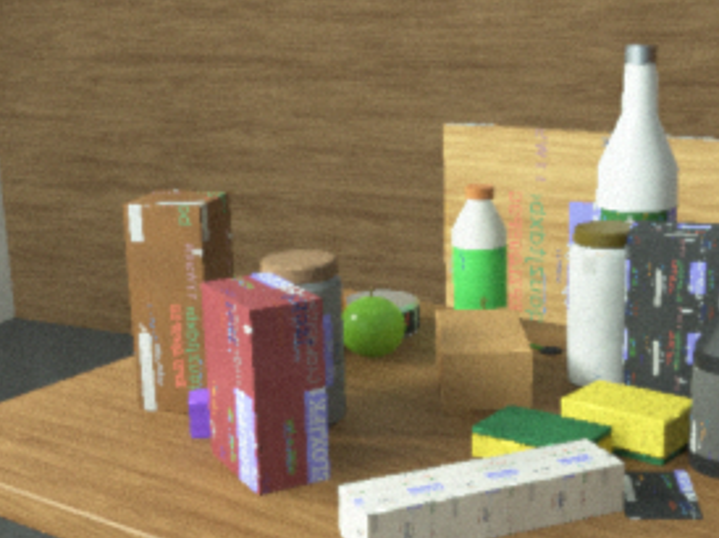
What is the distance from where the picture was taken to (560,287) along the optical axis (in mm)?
1685

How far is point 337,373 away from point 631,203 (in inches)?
13.18

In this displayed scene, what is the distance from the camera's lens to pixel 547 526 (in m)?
0.884

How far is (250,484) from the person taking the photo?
96.5 centimetres

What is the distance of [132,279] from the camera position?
3.657 feet

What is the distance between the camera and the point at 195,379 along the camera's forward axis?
1.121 metres

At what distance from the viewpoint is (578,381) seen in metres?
1.156

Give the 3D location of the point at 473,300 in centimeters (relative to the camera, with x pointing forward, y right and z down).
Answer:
(133.5, 12.0, 3.3)

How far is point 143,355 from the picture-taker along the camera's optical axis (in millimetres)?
1130

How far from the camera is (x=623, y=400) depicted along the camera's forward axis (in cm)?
102.3

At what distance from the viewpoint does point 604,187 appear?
47.69 inches

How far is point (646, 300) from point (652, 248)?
45 mm

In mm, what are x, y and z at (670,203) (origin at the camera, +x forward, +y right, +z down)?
(1202, 294, -62)

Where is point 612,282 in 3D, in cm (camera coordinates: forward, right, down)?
(112.0, 22.3, 1.2)
